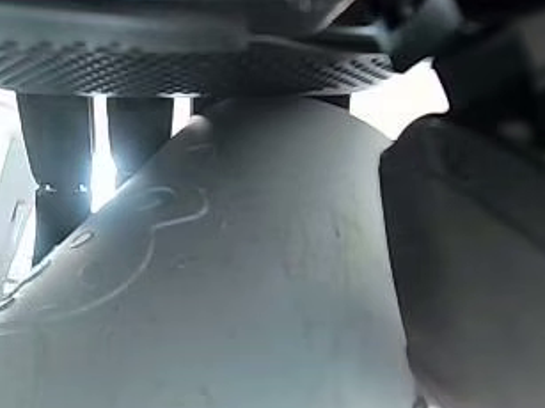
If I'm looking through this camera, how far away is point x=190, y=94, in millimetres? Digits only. 94
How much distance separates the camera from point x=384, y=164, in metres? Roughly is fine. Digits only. 0.07
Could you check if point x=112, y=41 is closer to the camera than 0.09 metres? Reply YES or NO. YES
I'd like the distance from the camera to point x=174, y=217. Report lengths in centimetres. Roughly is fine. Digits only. 8
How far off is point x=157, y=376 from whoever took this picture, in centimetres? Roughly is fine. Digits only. 6
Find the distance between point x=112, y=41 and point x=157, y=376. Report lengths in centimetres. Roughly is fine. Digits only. 4
